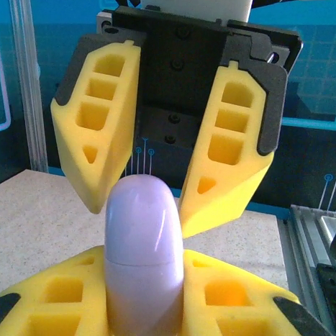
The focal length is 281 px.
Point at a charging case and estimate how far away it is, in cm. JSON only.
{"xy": [142, 229], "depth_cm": 6.5}
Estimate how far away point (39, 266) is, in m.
0.480
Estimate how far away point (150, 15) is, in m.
0.120
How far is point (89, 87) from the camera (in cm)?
10.6
